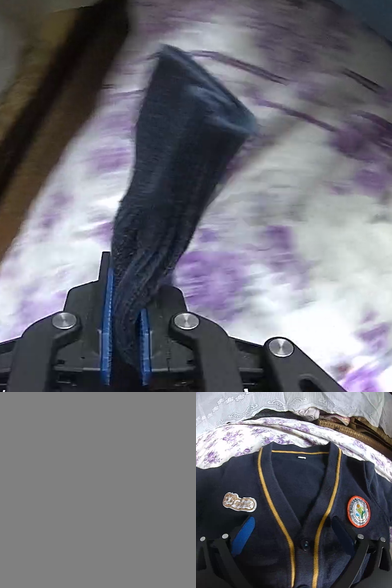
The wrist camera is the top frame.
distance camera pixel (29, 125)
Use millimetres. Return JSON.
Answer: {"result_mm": 416}
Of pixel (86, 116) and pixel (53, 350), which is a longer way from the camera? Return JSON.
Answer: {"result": "pixel (86, 116)"}
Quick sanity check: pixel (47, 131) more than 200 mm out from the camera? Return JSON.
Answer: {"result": true}
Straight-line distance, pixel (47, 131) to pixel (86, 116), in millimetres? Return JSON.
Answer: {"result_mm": 67}
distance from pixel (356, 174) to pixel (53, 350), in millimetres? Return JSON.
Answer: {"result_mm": 122}
